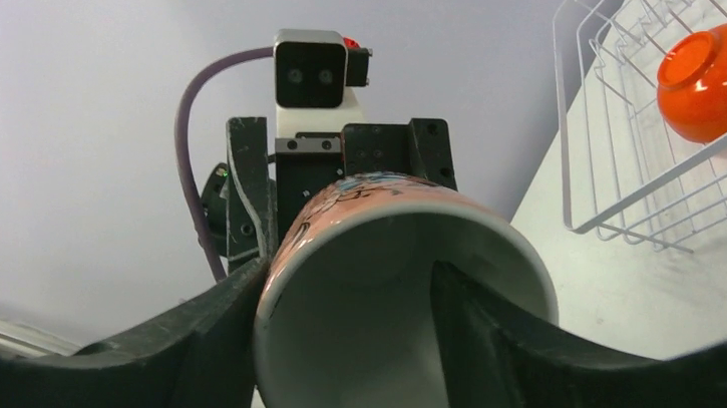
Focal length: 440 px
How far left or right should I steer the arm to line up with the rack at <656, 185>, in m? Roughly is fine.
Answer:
0.23 metres to the right.
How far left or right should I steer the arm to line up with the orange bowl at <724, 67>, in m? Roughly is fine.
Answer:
0.31 metres to the right.
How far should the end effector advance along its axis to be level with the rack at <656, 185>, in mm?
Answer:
147 millimetres.
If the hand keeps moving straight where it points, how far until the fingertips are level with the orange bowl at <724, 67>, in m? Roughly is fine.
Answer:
0.24 metres.
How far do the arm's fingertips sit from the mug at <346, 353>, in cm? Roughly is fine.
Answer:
4 centimetres.
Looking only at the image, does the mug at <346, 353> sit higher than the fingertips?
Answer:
No.
